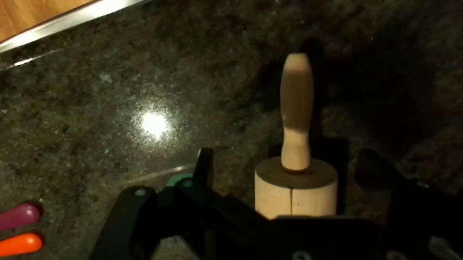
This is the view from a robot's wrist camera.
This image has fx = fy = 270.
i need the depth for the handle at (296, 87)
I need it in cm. 19 cm.
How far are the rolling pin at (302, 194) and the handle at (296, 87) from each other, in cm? 8 cm.
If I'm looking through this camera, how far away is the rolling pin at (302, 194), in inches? 7 in.
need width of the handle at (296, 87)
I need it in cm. 2 cm.
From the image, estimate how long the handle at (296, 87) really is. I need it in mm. 87 mm.
